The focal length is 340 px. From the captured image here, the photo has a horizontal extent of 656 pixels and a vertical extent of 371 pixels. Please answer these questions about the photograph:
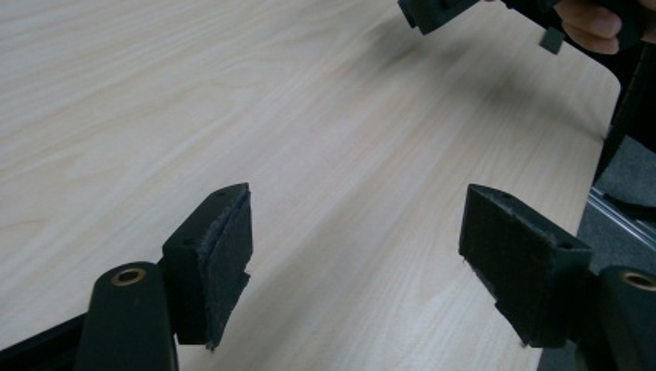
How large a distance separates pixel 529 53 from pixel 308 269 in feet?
1.043

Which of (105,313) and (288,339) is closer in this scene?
(105,313)

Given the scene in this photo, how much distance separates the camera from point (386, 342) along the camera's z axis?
0.166 m

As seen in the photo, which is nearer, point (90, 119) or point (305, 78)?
point (90, 119)

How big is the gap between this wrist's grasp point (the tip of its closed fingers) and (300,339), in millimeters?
82

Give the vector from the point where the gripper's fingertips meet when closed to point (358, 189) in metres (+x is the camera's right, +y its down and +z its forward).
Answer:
(0.009, -0.005, 0.093)

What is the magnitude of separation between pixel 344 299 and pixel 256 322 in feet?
0.147

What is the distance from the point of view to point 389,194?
21.0cm

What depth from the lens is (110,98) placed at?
19.8 centimetres

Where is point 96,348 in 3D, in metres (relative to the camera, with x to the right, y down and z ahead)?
(-0.034, 0.024, 0.050)

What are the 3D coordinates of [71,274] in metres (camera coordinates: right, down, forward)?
(-0.114, 0.040, 0.149)

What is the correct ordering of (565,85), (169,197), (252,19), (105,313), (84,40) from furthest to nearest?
(565,85)
(252,19)
(84,40)
(169,197)
(105,313)

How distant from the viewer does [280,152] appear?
0.207m

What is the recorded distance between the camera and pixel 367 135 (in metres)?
0.230

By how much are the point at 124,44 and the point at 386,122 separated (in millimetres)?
184

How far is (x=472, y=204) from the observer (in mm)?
94

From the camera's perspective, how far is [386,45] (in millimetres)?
284

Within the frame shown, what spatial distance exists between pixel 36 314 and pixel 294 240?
11.4 cm

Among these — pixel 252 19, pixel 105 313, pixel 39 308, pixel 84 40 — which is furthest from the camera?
pixel 252 19

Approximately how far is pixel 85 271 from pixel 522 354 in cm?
22.1

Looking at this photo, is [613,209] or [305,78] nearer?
[305,78]

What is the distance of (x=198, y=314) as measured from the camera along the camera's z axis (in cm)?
6.9

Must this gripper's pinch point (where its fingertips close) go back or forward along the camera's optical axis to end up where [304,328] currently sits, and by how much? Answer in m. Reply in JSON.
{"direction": "forward", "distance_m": 0.047}

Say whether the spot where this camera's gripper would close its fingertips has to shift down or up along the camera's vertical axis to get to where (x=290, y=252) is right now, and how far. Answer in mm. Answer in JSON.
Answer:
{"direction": "down", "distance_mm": 28}

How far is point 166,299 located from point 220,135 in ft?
0.510

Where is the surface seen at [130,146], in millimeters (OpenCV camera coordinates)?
(-110, -22, 186)

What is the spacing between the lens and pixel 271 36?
0.842 feet
